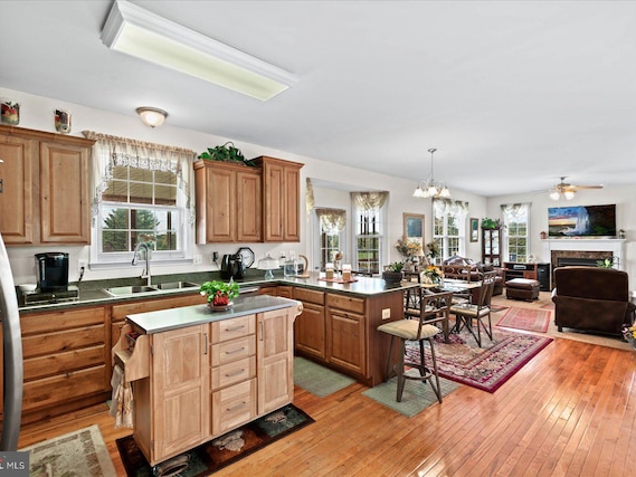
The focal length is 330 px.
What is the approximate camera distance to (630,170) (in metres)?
6.23

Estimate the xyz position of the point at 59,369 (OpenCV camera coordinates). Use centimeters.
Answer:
(-206, 104, 255)

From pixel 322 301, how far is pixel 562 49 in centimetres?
284

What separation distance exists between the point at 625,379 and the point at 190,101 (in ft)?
16.6

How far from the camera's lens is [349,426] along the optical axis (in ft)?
8.15

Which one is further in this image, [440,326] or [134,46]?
[440,326]

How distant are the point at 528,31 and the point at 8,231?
4059 mm

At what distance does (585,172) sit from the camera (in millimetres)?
6472

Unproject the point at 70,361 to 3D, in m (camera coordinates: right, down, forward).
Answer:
(-2.00, 0.99, 2.60)

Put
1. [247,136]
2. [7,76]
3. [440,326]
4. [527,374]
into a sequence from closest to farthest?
[7,76], [527,374], [247,136], [440,326]

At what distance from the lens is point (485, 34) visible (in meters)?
2.10

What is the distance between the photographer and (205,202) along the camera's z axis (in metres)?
3.80

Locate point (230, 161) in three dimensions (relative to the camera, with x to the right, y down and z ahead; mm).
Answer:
(-1084, -957, 4027)

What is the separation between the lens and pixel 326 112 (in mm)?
3384

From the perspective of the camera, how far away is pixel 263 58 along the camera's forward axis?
2359 millimetres

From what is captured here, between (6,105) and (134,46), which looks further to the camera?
(6,105)

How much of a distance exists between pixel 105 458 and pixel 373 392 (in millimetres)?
2098

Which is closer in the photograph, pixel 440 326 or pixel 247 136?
pixel 247 136

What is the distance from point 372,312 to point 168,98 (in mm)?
2793

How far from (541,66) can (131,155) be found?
12.6 ft

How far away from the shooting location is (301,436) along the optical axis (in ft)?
7.70

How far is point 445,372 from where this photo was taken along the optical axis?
3.46 meters

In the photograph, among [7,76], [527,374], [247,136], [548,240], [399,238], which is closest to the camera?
[7,76]
